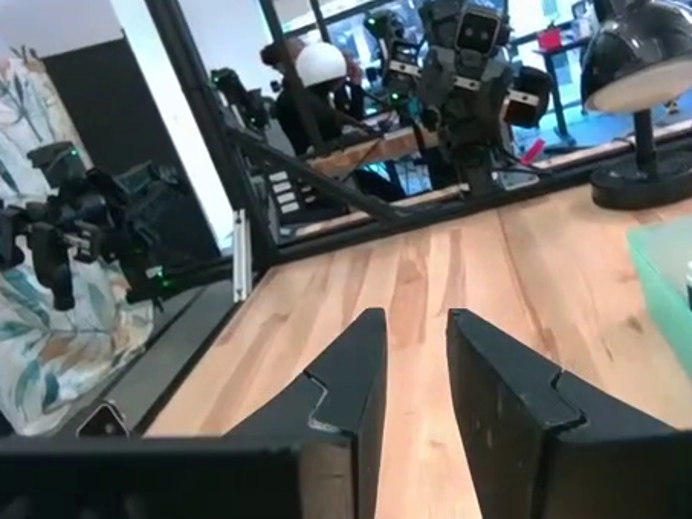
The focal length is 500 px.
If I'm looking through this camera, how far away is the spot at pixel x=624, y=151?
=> 68.1cm
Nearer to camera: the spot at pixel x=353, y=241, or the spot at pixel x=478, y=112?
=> the spot at pixel x=478, y=112
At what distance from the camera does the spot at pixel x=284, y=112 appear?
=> 109.5cm
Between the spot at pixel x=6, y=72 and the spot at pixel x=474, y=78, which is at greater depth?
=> the spot at pixel x=6, y=72
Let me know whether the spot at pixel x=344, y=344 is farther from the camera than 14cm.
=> no
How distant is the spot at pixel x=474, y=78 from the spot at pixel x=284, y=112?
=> 63.4cm
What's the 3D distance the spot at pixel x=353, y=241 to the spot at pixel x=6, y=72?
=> 114.7cm
